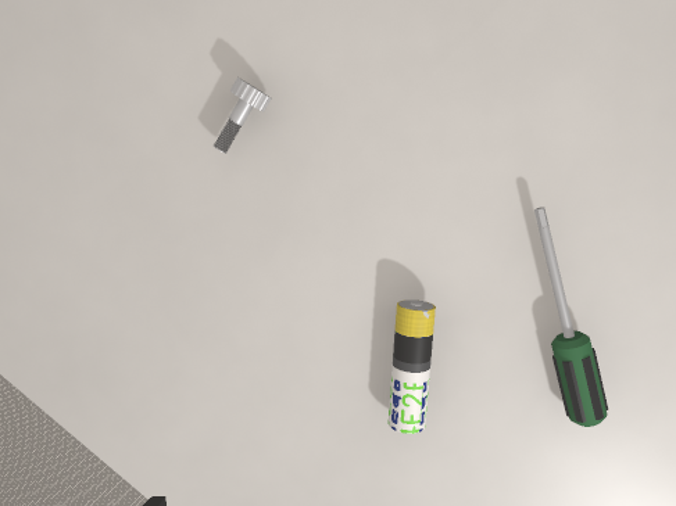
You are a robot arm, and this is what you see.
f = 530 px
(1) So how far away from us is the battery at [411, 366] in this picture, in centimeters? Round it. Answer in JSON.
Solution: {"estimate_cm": 28}
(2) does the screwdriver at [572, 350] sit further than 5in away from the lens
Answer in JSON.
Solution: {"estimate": true}
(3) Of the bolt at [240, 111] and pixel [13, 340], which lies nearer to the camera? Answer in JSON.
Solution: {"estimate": "bolt at [240, 111]"}
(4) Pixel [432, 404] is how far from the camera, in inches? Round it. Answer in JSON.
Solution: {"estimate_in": 12}
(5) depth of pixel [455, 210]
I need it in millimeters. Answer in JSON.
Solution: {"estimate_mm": 280}
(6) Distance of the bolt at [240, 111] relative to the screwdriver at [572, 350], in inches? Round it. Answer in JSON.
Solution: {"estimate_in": 8}
